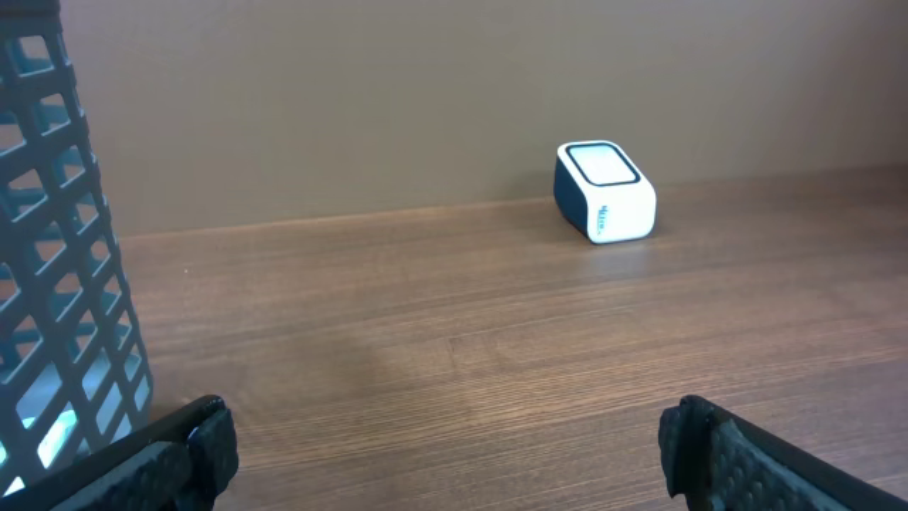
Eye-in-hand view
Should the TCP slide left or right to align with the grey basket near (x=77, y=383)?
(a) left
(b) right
a
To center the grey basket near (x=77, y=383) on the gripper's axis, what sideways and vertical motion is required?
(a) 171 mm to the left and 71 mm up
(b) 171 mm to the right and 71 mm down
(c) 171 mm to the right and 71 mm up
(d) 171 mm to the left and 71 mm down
d
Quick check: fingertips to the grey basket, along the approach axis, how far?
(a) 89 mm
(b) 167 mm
a
